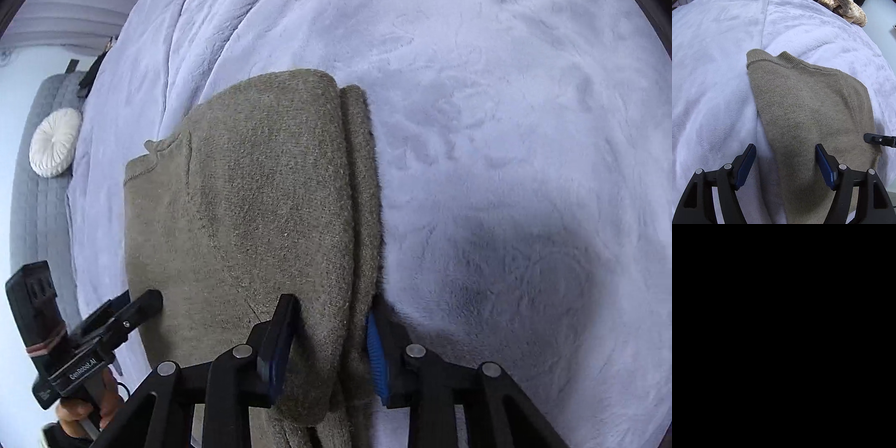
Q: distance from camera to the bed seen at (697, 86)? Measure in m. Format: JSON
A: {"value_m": 0.13}
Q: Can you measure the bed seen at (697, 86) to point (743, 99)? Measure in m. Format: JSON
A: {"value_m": 0.09}
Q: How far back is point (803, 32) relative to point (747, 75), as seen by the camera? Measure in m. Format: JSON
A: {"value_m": 0.06}
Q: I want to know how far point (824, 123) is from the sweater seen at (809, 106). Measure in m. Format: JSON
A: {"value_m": 0.03}
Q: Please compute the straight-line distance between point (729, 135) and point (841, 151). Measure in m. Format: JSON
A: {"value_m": 0.16}
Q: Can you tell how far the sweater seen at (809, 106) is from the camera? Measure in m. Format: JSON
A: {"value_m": 0.13}
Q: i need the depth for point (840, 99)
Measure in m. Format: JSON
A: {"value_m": 0.16}
